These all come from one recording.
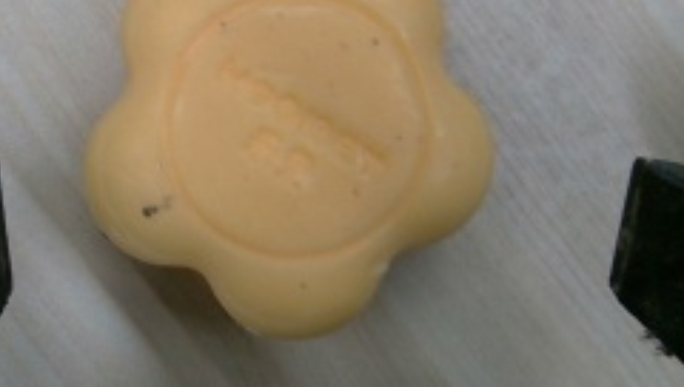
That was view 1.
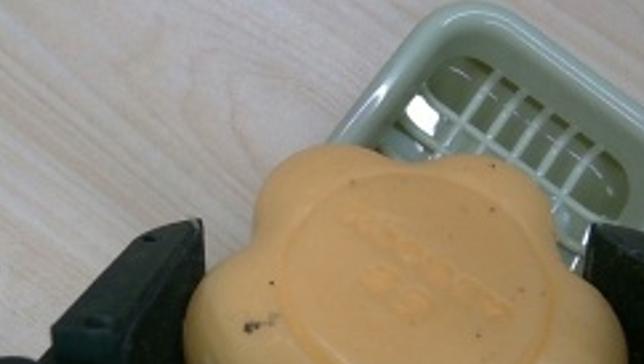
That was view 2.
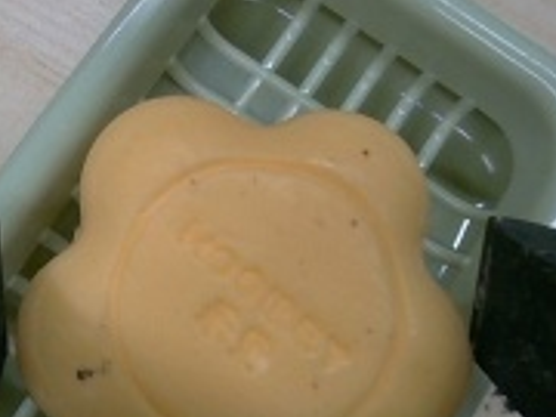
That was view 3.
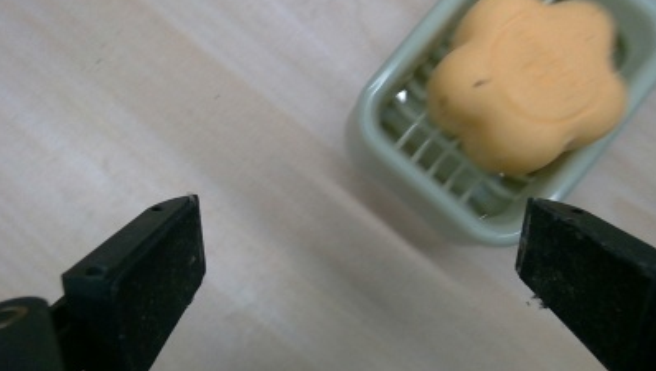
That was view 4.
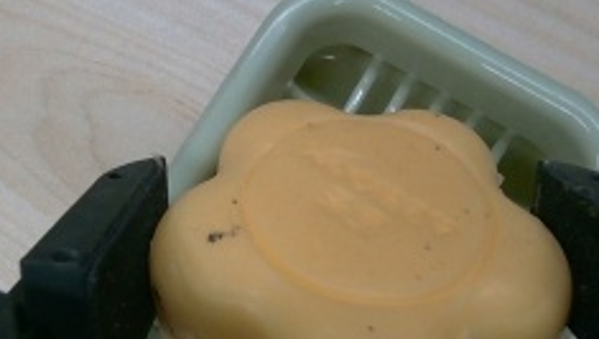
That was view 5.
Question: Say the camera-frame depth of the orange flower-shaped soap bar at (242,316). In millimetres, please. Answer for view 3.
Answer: 77mm

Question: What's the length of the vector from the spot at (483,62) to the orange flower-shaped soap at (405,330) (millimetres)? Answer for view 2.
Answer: 114mm

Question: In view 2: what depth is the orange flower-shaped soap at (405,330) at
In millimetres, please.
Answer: 67mm

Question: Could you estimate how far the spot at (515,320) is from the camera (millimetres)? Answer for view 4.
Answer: 159mm

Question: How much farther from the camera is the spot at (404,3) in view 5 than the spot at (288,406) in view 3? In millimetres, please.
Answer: 46mm

